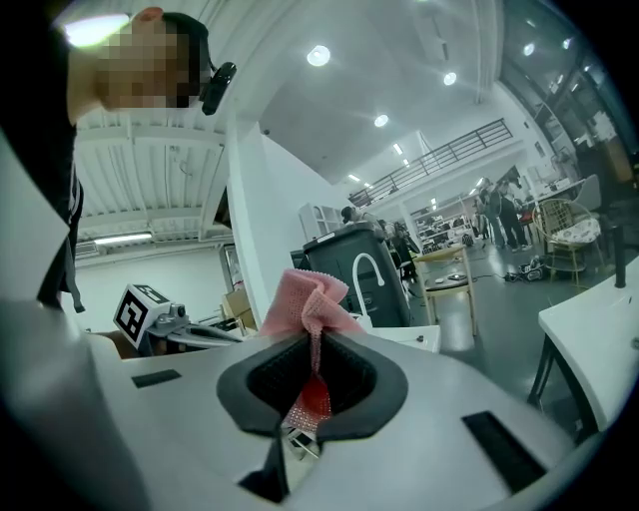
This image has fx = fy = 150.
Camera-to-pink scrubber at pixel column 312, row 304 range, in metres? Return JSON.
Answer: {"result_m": 0.104}
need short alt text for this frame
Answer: Gripper holding pink mesh cloth in a workshop
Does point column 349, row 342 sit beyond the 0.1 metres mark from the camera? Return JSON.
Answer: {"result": false}
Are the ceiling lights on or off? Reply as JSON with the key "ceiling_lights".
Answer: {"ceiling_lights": "on"}
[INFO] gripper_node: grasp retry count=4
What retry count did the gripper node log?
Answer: 4 retries
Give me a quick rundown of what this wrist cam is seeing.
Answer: The gripper's dark jaws are in front with a pink cloth-like item between them. Behind is a bright, open workspace with white walls, ceiling lights, chairs and a railed upper level. A person with a blurred face is at the upper left, and a few more people are in the background.
